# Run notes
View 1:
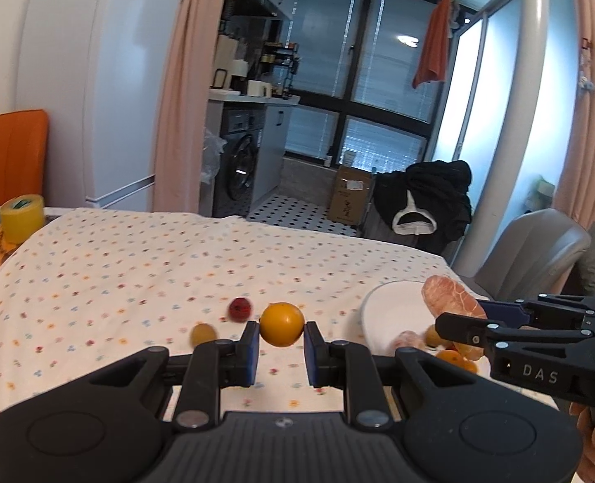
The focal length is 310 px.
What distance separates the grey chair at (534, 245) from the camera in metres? Approximately 0.90 meters.
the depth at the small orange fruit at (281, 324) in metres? Approximately 0.15 meters.
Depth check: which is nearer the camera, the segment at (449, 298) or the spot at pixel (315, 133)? The segment at (449, 298).
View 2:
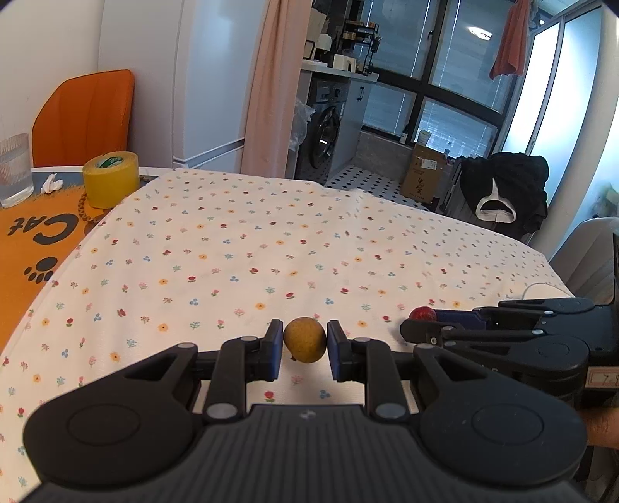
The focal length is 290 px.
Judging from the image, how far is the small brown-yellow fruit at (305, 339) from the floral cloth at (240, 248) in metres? Approximately 0.16 meters.
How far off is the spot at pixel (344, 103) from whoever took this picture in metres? Approximately 1.77 meters.
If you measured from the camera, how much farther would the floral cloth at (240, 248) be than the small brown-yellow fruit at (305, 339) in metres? Approximately 0.13 meters.
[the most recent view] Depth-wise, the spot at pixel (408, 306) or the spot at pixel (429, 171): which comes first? The spot at pixel (408, 306).
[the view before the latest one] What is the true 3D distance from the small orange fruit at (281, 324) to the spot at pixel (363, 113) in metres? Approximately 2.72 meters.
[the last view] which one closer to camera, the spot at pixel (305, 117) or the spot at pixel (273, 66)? The spot at pixel (273, 66).
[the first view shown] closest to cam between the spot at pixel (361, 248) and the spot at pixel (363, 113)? The spot at pixel (361, 248).
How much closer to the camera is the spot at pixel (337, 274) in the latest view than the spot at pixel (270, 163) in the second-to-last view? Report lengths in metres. 2.17 meters.
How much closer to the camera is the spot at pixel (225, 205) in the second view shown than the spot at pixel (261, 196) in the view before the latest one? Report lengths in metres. 2.18 meters.
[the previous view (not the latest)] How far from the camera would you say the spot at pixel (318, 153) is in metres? Approximately 2.79 meters.
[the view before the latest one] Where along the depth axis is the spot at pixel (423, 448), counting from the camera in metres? Approximately 0.05 meters.
